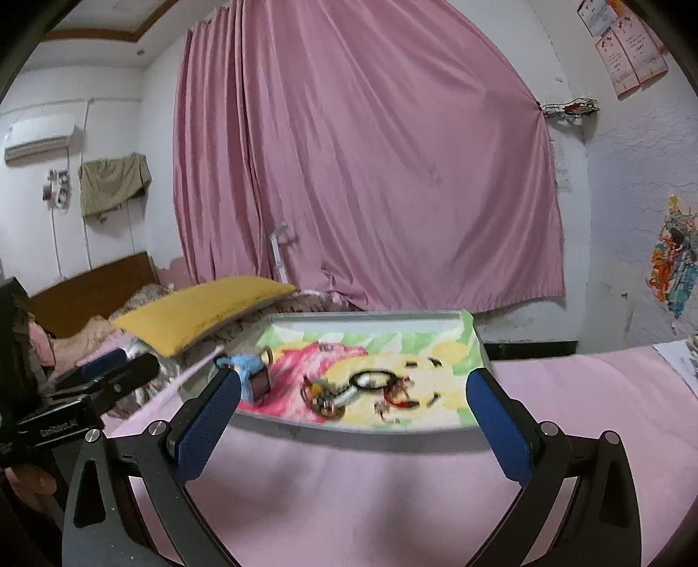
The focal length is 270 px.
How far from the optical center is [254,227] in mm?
1550

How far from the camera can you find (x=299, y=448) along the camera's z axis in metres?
0.22

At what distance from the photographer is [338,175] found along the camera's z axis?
132.8 centimetres

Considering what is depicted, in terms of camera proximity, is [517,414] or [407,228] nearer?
[517,414]

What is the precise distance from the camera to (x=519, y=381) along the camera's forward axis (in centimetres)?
25.5

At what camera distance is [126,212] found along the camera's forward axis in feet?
6.10

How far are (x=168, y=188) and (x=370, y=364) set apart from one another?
2409 millimetres

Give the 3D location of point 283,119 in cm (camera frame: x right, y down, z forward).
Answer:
(-38.9, -101.6, 128.2)

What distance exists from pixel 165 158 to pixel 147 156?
1.334ft

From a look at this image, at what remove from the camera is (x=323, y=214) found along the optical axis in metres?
1.43

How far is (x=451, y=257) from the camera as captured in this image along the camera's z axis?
1.26 metres

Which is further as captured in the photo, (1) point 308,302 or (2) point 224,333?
(1) point 308,302

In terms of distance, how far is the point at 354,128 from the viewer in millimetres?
1214

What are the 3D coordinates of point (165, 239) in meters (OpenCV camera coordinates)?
(-1.702, -0.506, 2.005)

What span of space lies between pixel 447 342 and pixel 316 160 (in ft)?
4.27

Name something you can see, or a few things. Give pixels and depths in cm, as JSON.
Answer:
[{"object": "watch", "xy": [327, 412], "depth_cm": 26.0}, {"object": "tray", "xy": [477, 344], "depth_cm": 30.4}]

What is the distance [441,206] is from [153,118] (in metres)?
2.75

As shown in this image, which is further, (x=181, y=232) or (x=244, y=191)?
(x=181, y=232)
